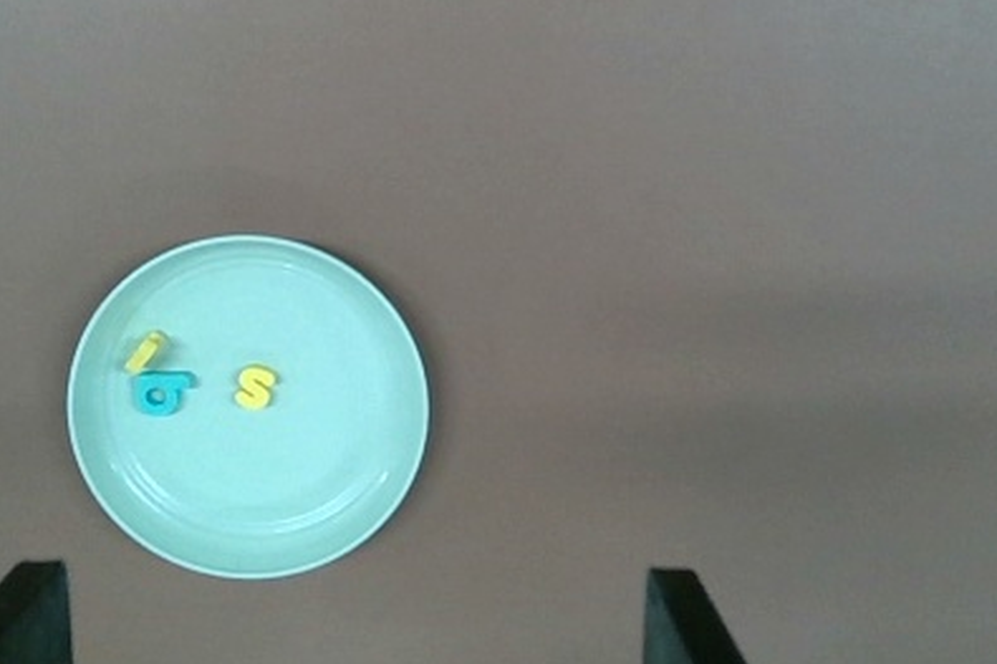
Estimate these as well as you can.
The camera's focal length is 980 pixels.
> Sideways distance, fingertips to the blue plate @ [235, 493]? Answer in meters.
left by 0.099 meters
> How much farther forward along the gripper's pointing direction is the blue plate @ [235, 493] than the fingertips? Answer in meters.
0.392 meters
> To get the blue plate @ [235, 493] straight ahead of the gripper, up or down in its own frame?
down
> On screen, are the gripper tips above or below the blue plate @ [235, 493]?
below
